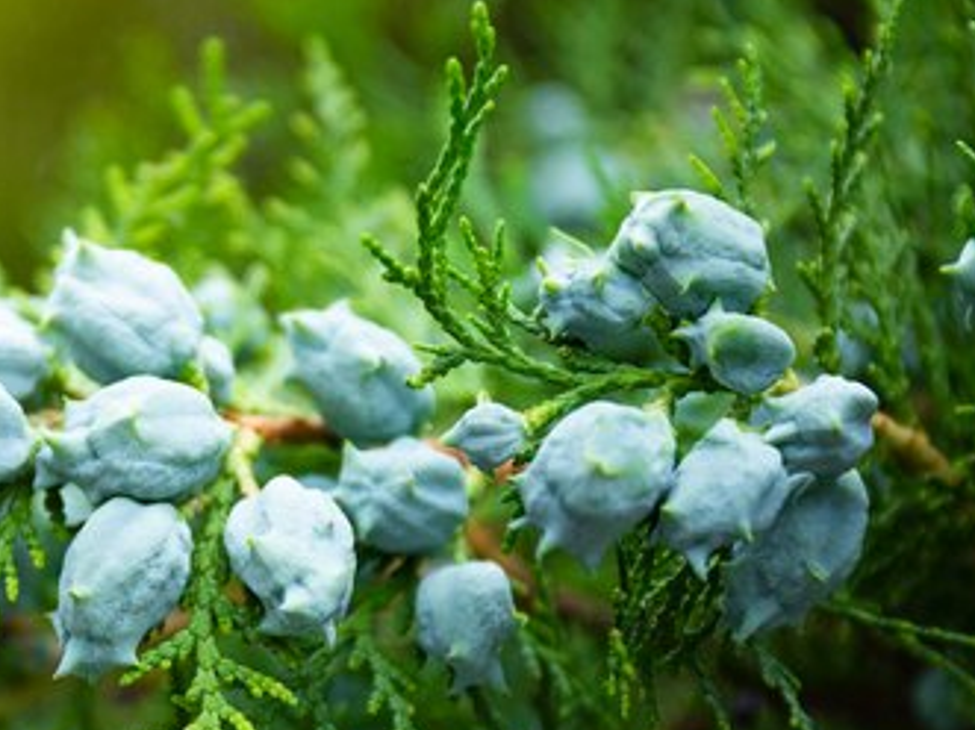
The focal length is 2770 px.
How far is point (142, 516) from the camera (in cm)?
24.2
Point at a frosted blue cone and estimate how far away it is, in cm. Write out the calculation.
Location: (136, 443)
Edge pixels: (39, 457), (231, 431)
Span in pixels = sqrt((231 - 39)**2 + (457 - 431)**2) = 194 px
True span ~ 1.7 cm
Distance = focal length * true span / span in pixels = 2770 * 1.7 / 194 = 24.3 cm
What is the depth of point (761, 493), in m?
0.231
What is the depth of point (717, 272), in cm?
23.7
